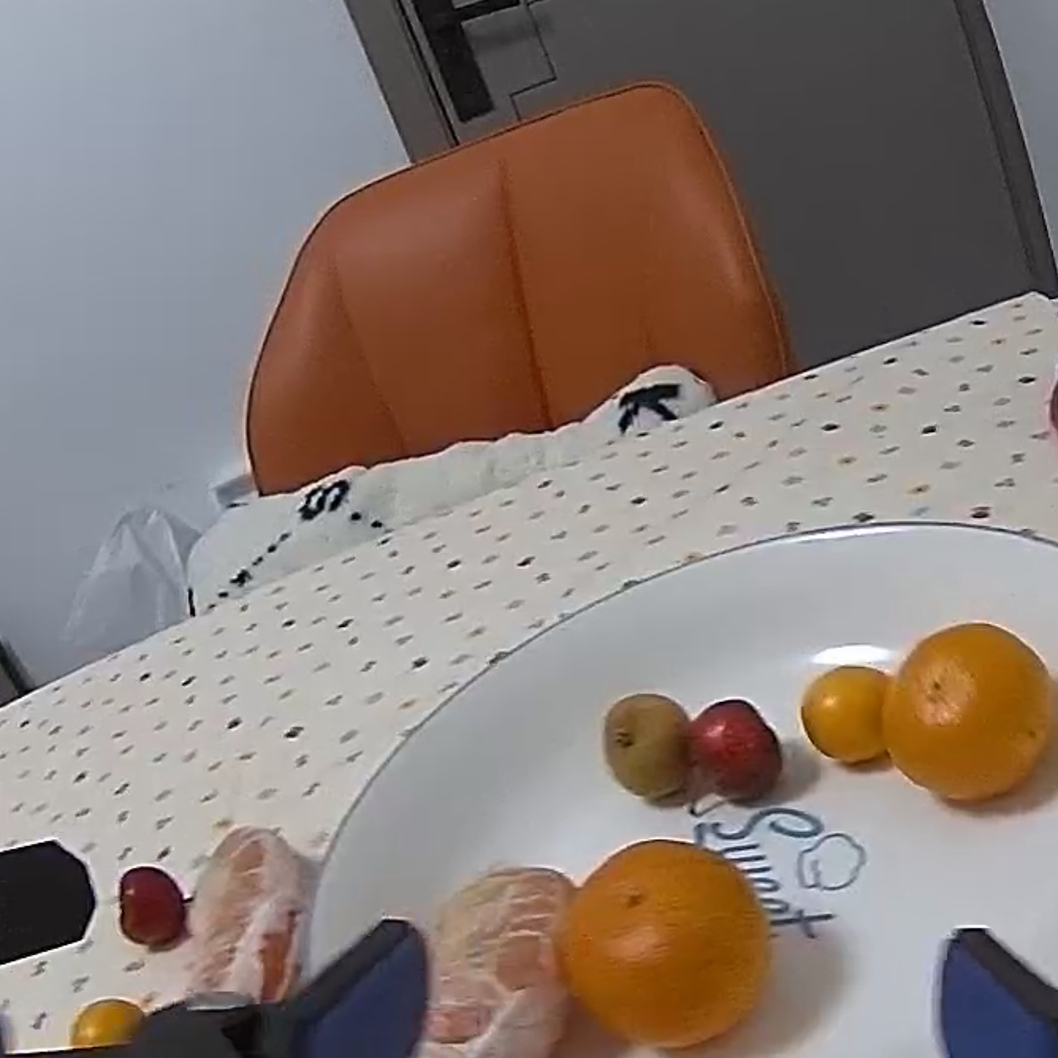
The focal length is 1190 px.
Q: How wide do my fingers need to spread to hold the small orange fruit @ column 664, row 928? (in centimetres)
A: 4.2cm
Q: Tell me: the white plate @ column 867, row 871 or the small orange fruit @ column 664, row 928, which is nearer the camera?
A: the small orange fruit
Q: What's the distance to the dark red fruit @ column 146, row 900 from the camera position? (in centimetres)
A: 33.8cm
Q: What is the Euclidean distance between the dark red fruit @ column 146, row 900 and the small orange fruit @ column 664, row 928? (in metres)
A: 0.203m
